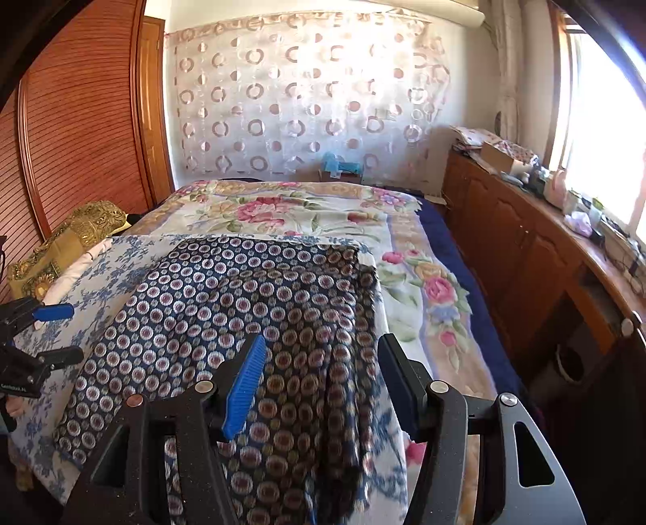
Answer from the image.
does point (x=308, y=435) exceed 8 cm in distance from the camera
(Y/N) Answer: Y
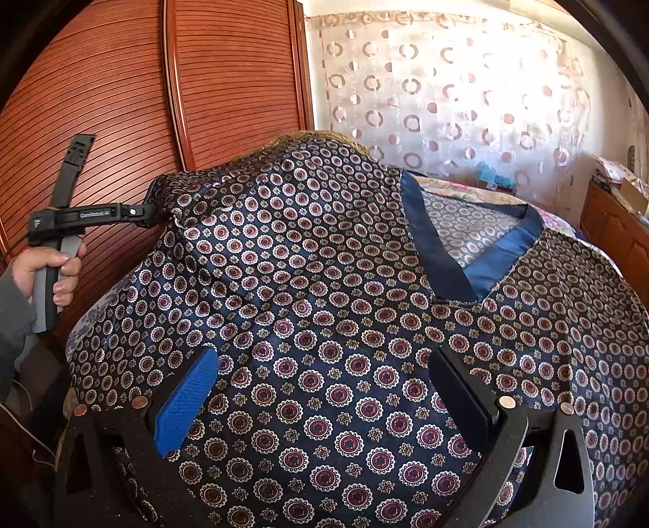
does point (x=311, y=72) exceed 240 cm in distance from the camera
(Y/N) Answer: N
